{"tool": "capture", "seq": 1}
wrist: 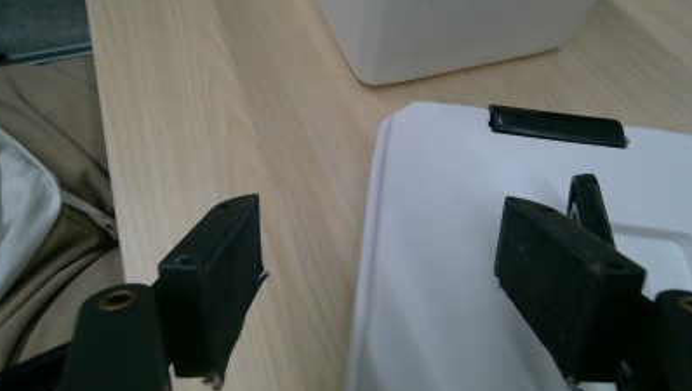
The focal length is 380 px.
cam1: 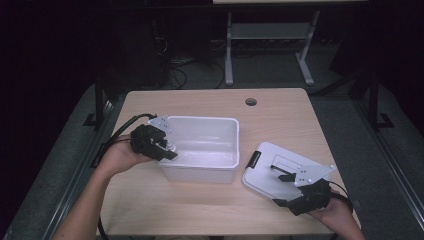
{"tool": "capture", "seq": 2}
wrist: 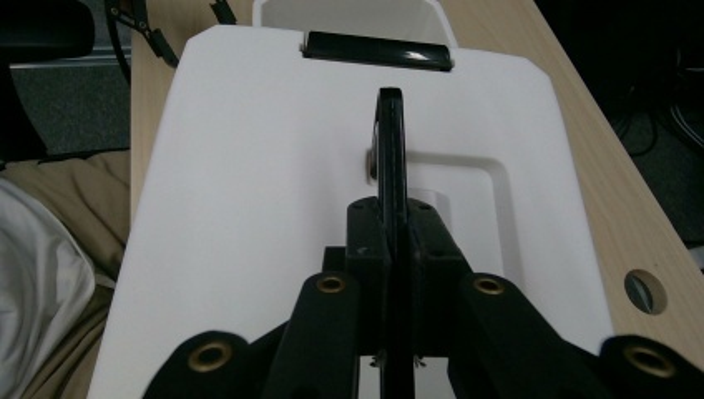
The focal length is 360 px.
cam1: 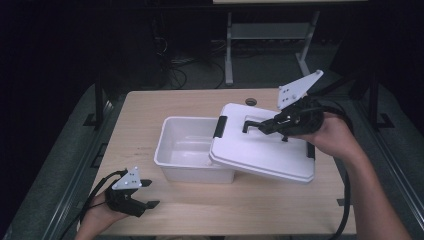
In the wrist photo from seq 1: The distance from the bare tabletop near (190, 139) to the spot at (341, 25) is 4.5 inches.
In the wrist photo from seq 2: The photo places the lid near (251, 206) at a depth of 4.6 inches.
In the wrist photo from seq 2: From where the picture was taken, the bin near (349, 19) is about 14.3 inches away.
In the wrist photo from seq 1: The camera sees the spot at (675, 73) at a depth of 10.2 inches.
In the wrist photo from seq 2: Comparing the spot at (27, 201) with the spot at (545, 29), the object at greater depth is the spot at (545, 29).
